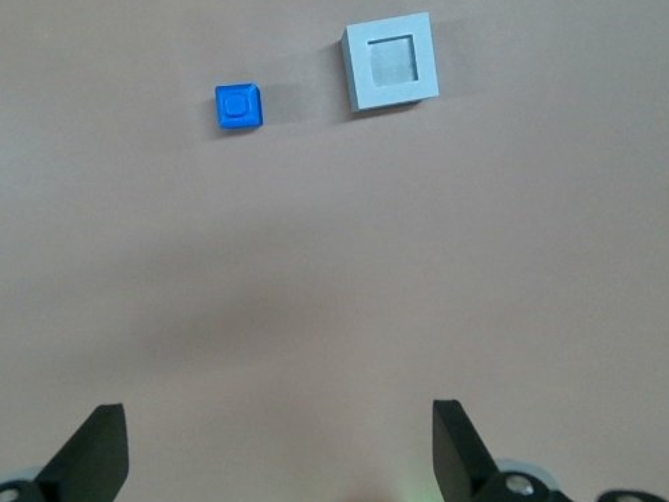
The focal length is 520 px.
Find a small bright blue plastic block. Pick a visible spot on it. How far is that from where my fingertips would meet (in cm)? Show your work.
Where the fingertips would meet: at (284, 398), depth ≈ 15.5 cm
Small bright blue plastic block: at (237, 102), depth ≈ 56.2 cm
Ahead = object depth - fingertip depth = 56.2 - 15.5 = 40.7 cm
Right of the fingertips ≈ -7.6 cm
Down from the fingertips ≈ -18.2 cm
Total distance = √(ahead² + right² + down²) = √(40.7² + (-7.6)² + (-18.2)²) = 45.2 cm
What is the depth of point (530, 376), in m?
0.69
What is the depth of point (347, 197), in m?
0.66
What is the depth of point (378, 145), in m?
0.65
